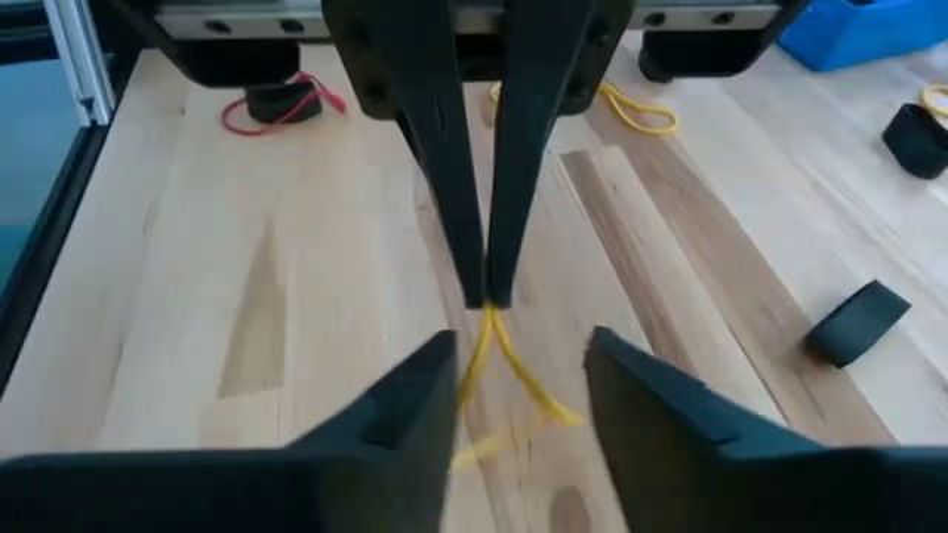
How far the fingers are from the blue basket at (845, 34), in cm?
40.7 cm
